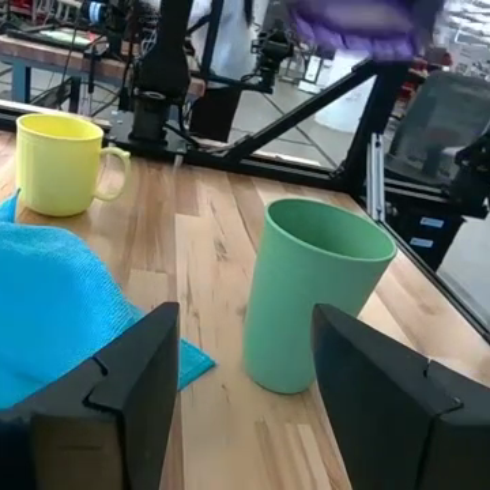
Question: Compared with the yellow mug, does the green cup need the focus ring turned more toward minimum focus?
(A) no
(B) yes
Answer: B

Question: Which side of the frame should the arm head for if it wants to touch the green cup: left or right?
(A) right
(B) left
Answer: A

Question: If something struck the yellow mug on its right as seen in the photo, would the yellow mug move toward the middle or the edge of the frame?
(A) the edge
(B) the middle
Answer: A

Question: Suppose the arm on whichever side of the frame is closer handles the blue cloth at [2, 305]. Is that the left-side arm?
(A) no
(B) yes
Answer: B

Question: Reading the image from its left edge, does the green cup come later than the yellow mug?
(A) yes
(B) no
Answer: A

